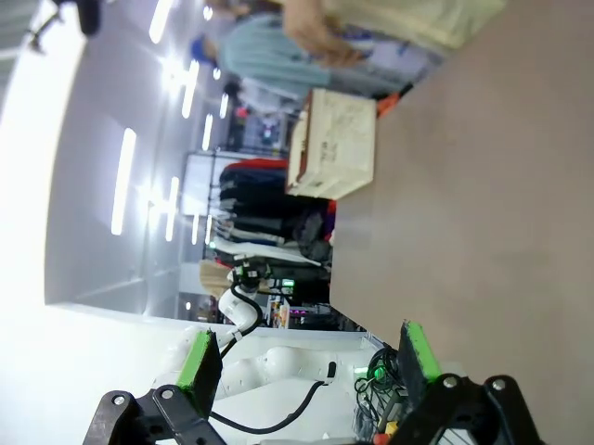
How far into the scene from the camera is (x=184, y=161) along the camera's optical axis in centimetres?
425.1

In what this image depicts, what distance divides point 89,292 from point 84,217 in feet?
2.042

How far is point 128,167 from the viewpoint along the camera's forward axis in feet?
9.970

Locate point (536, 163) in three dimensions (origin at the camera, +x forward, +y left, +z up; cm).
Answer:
(34.2, -29.0, 8.2)

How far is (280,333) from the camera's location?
5.485 feet

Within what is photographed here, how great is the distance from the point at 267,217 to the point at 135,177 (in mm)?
1917

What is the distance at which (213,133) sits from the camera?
14.506 feet

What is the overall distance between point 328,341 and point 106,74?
285.9 cm

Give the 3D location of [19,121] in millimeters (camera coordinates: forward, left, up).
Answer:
(1619, 1894, 726)

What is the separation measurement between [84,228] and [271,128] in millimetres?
2886

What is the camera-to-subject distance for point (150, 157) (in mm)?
3418

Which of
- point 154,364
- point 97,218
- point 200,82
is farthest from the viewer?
point 200,82

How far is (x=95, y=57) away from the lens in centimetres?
225.7

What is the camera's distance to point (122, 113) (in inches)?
111.48

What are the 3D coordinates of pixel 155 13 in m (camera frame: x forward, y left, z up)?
(3.085, 1.691, 2.501)

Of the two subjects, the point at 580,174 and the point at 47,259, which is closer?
the point at 580,174

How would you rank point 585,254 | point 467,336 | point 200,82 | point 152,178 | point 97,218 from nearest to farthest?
point 585,254
point 467,336
point 97,218
point 152,178
point 200,82

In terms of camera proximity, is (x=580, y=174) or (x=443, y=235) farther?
(x=443, y=235)

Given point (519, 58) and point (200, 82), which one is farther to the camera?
point (200, 82)

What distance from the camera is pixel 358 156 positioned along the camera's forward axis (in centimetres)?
91.3

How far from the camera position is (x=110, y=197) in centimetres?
274.4

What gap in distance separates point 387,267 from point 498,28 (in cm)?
56.5

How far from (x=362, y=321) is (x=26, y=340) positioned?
6.796 feet
